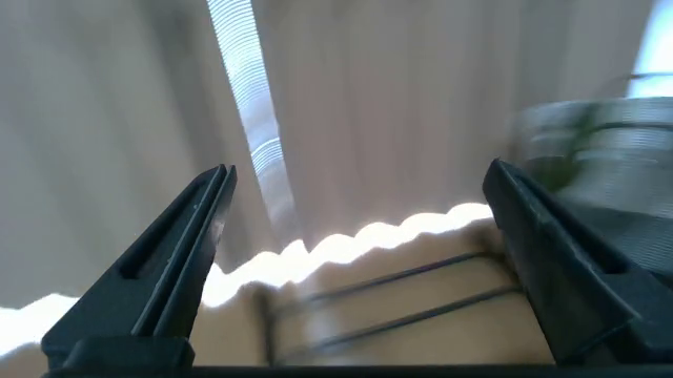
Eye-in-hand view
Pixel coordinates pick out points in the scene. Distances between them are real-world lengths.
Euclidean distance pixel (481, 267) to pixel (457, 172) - 31.3 centimeters.
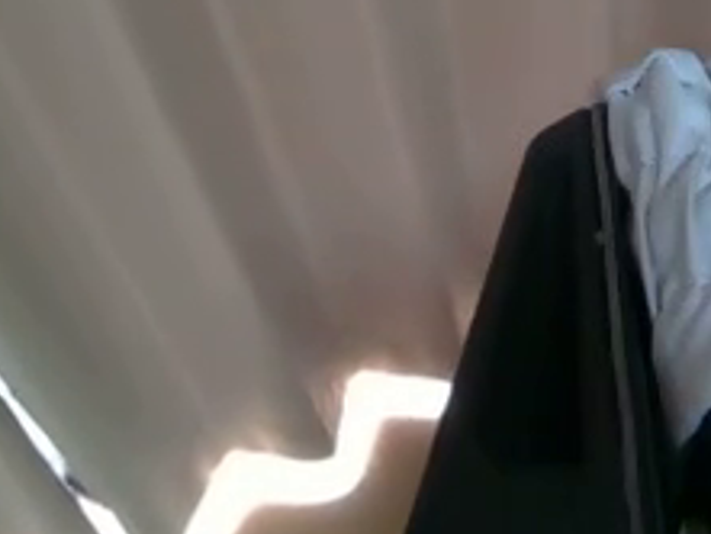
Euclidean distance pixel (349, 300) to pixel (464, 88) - 24.7 centimeters.
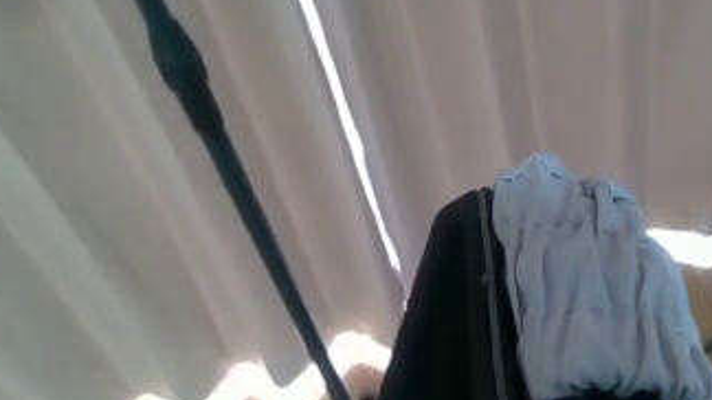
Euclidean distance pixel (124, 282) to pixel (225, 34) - 45.7 centimeters.
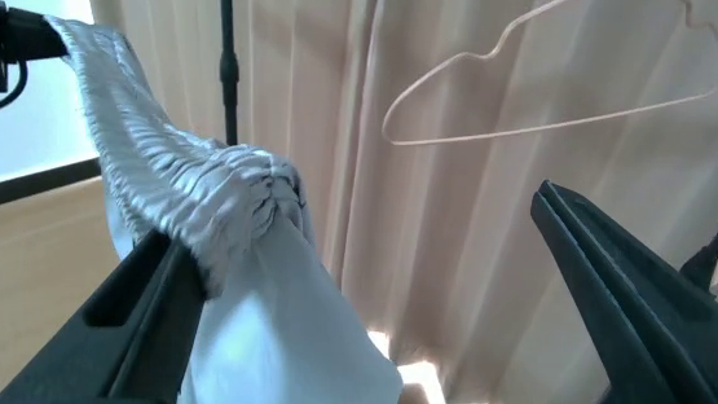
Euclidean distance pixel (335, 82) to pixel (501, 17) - 36.8 centimeters.
